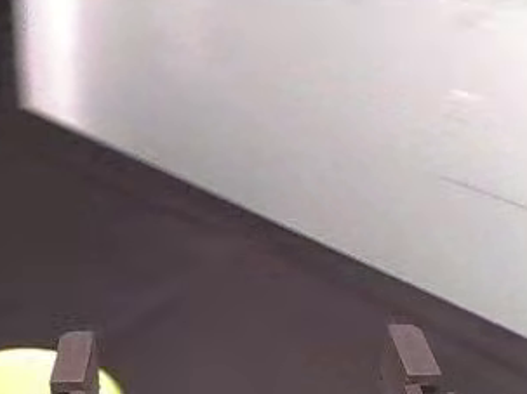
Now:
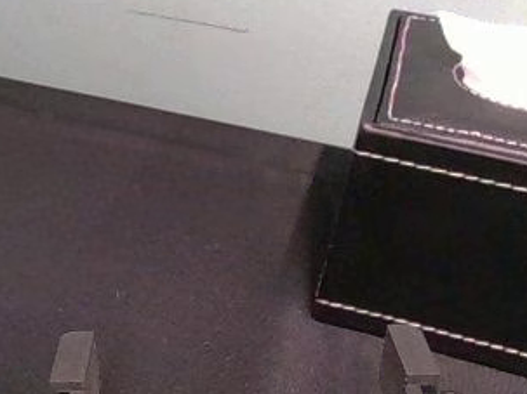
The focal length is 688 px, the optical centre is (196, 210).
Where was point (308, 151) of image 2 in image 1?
out of view
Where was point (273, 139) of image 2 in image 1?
out of view
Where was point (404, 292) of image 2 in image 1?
out of view
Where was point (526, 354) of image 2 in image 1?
out of view
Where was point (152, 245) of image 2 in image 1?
out of view
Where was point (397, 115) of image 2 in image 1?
out of view
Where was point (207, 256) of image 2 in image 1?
out of view
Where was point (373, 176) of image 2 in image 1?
out of view
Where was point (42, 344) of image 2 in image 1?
out of view
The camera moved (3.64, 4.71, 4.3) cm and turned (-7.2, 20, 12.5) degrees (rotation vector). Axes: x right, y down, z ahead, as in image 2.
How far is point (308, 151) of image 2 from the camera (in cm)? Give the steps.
Same point in image 1: out of view, so can't triangulate
Estimated depth ~ 40.0 cm
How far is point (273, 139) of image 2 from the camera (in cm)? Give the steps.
Same point in image 1: out of view, so can't triangulate
Estimated depth ~ 40.8 cm
